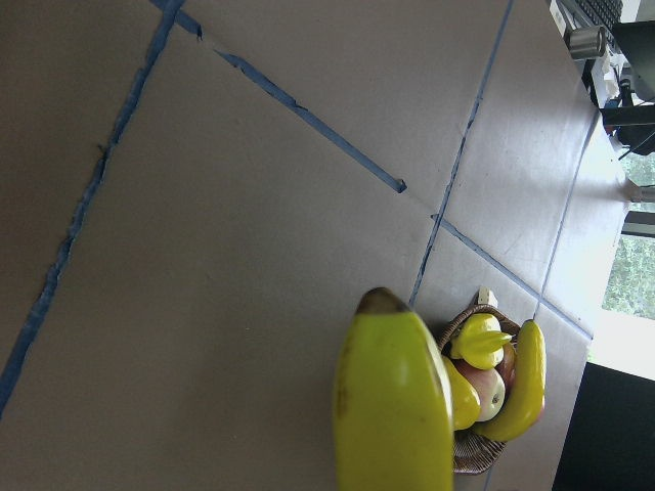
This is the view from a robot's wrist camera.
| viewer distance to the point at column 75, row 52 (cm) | 29.1 |
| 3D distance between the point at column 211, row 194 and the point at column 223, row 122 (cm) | 5.7 |
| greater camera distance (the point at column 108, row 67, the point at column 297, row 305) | point at column 297, row 305 |
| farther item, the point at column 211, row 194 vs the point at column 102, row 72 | point at column 211, row 194 |
